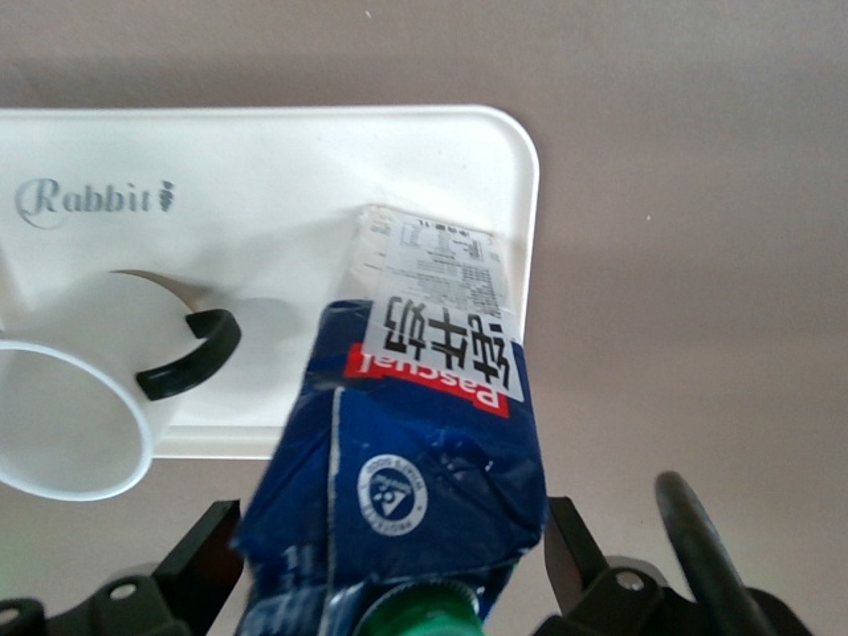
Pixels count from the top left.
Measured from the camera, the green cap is 104 millimeters away.
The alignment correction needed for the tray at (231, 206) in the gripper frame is 92 millimeters to the left and 107 millimeters up.
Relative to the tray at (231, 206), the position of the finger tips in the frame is lower.
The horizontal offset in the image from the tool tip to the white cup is 134 millimeters to the left.
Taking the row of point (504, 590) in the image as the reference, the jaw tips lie above it.
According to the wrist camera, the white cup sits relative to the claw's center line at 32 millimeters up.
